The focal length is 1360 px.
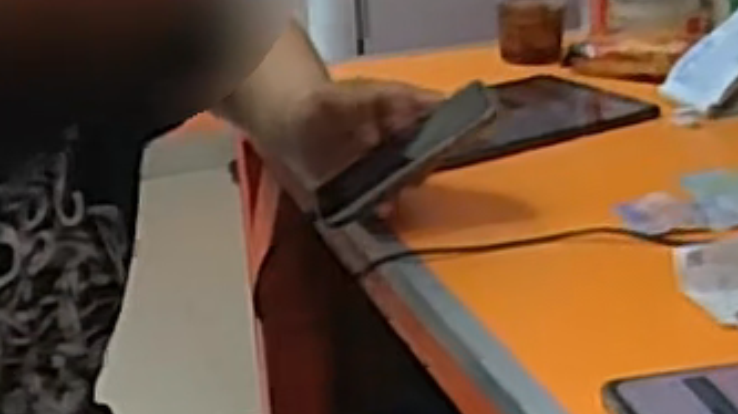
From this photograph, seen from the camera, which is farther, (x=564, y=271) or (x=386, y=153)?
(x=386, y=153)

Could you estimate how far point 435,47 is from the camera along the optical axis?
58.94 inches

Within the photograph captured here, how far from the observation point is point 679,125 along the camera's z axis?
1.131 metres

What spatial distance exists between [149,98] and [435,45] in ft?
1.832

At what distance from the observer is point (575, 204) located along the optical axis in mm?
946

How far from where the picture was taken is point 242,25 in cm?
95.4

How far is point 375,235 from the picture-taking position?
0.968 metres

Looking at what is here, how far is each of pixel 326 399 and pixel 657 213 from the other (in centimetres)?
54.3

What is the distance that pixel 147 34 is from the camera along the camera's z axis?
0.968 meters

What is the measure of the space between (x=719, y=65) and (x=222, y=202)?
1.646 ft

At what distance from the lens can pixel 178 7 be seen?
96.1cm

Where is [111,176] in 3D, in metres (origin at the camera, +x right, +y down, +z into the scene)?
(-0.191, -0.023, 1.016)

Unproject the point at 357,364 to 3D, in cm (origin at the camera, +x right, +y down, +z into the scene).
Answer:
(-1.1, 15.8, 136.2)

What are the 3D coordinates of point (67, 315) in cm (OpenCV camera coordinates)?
(-21.9, 7.9, 98.5)

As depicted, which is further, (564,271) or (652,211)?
(652,211)

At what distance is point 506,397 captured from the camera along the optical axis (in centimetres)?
71.9

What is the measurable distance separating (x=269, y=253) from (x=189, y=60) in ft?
1.409

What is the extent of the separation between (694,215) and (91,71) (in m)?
0.428

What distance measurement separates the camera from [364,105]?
0.979 metres

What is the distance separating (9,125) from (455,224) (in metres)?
0.309
